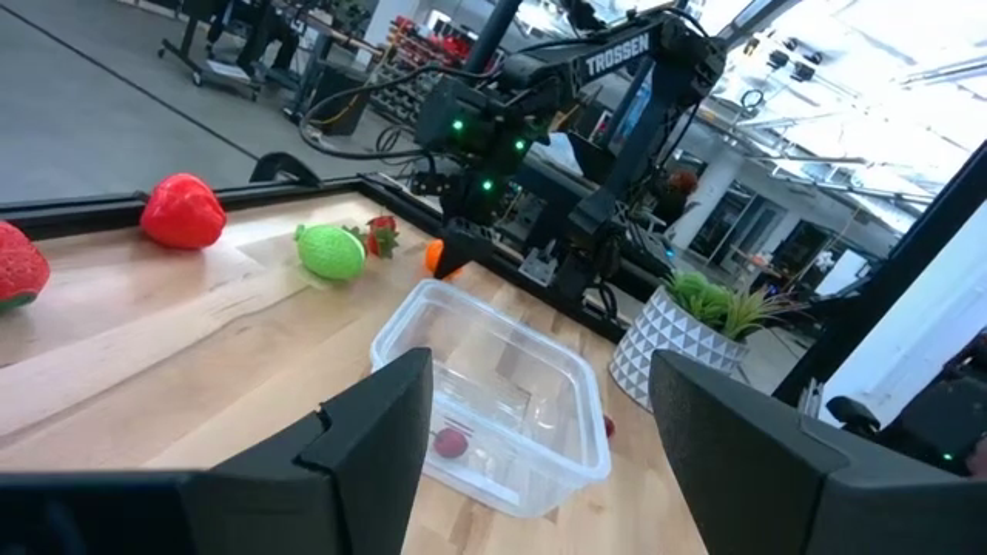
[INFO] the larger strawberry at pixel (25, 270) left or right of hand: left
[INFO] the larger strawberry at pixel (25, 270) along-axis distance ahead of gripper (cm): 19
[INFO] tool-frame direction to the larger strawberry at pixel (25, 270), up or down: down
